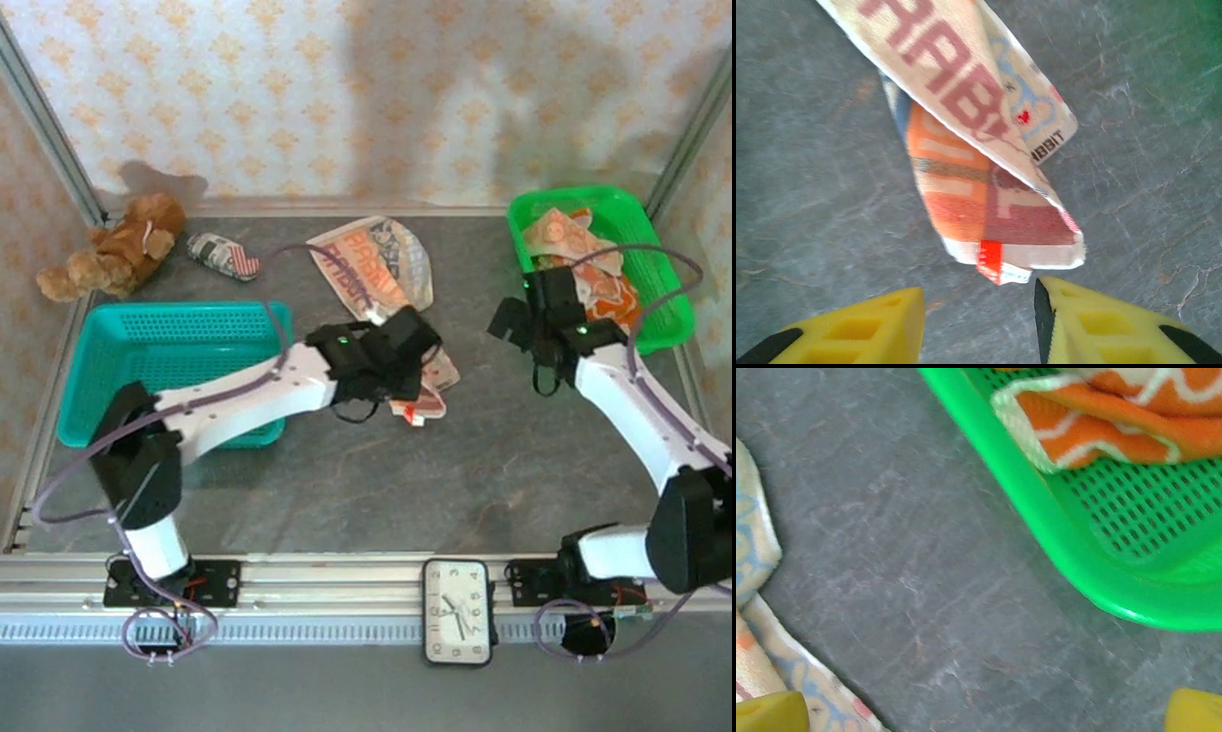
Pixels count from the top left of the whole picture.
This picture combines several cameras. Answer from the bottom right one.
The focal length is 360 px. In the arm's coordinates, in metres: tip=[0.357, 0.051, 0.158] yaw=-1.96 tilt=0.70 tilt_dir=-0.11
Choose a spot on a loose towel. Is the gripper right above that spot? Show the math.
Loose towel: pixel (744, 659)
Going straight down, the gripper lands at: (1037, 674)
Offset right in the picture: about -0.197 m
Offset up in the picture: about 0.009 m
Picture right, in the arm's axes = (cos(yaw), sin(yaw)) = (cos(-1.96), sin(-1.96)) = (-0.379, -0.925)
Picture up, in the arm's axes = (-sin(yaw), cos(yaw)) = (0.925, -0.379)
Move = offset right * picture right + offset up * picture up = -0.197 * (-0.379, -0.925) + 0.009 * (0.925, -0.379) = (0.083, 0.179) m
Goal = tip + move = (0.357, 0.051) + (0.083, 0.179) = (0.440, 0.230) m
Length of the move = sqrt(0.083^2 + 0.179^2) = 0.197 m
Lined up (within 0.02 m)? 0.197 >= 0.02, so no
